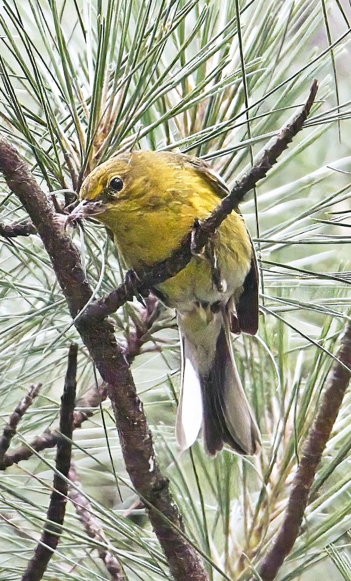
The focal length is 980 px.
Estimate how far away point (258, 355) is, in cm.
37.2
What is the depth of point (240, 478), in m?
0.360
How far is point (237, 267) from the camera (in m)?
0.370
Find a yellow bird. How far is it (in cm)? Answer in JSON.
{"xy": [196, 290], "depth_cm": 37.4}
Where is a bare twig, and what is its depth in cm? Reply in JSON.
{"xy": [206, 224], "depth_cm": 27.7}
